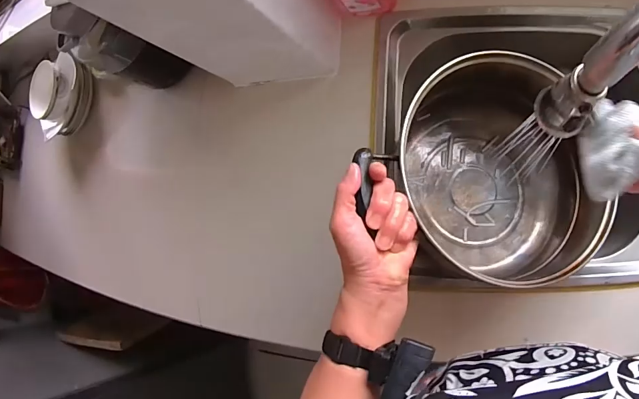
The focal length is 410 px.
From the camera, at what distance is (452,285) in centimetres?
64.8

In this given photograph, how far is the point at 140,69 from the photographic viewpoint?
2.062 feet

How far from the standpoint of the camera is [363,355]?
0.36 meters

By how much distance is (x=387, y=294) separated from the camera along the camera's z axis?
37.3 cm

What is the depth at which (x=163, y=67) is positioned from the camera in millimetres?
622

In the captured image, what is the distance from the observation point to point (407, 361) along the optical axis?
0.34 m

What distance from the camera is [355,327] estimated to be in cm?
36.9

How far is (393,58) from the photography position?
566 millimetres

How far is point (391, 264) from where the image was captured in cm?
37.2
